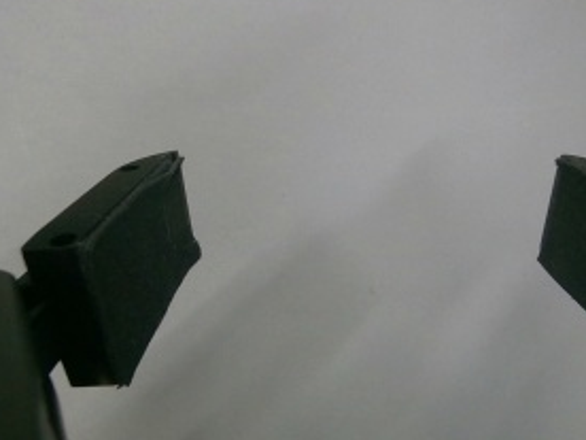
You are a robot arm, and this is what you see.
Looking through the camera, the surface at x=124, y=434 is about 4.7 inches away.
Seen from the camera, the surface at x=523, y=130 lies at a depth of 6.3 inches.
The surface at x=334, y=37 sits 6.7 inches from the camera.
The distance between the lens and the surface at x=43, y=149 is 5.9 inches.
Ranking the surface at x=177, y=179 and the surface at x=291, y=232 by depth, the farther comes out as the surface at x=291, y=232.
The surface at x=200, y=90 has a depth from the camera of 6.3 inches.
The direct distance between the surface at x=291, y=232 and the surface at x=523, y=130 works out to 3.6 inches.
